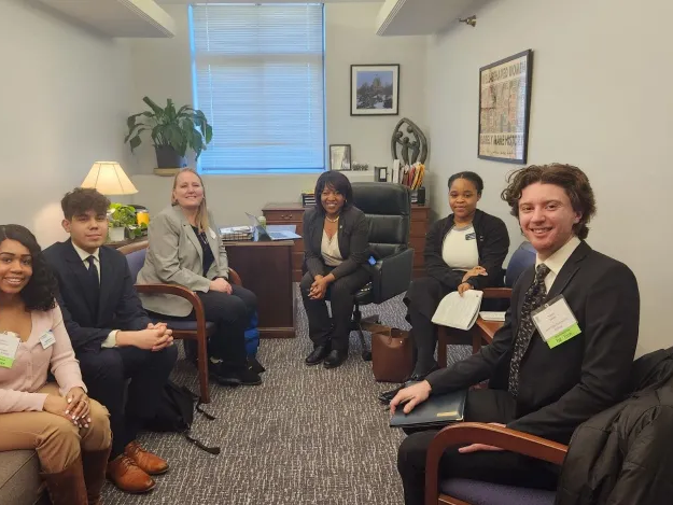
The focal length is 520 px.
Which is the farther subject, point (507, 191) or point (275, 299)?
point (275, 299)

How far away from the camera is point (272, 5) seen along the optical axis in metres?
5.36

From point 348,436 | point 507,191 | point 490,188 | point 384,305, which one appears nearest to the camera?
point 507,191

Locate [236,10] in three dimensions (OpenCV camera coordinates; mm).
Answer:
(-1046, -2526, 5341)

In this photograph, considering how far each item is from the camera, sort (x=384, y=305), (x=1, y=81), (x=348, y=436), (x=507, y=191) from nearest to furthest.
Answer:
1. (x=507, y=191)
2. (x=348, y=436)
3. (x=1, y=81)
4. (x=384, y=305)

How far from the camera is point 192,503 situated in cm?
203

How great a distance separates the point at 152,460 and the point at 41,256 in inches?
39.7

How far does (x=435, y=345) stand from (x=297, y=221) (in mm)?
2539

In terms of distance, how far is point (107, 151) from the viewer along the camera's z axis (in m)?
4.71

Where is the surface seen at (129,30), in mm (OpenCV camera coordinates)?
(-1840, -1974, 4515)

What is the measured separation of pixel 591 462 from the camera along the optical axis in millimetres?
1170

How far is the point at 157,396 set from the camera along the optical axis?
245 centimetres

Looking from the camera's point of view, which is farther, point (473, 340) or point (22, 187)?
point (22, 187)

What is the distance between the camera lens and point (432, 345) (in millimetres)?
2908

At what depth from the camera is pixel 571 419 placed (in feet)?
4.53

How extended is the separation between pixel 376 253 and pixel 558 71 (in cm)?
162

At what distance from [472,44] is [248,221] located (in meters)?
2.86

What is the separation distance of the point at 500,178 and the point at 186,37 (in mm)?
3637

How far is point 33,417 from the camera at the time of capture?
1.64 metres

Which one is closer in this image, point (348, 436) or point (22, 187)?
point (348, 436)

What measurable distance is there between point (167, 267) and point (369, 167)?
130 inches

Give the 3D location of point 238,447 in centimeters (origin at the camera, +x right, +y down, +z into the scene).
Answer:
(-46, 92, 242)

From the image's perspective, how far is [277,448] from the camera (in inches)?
95.4
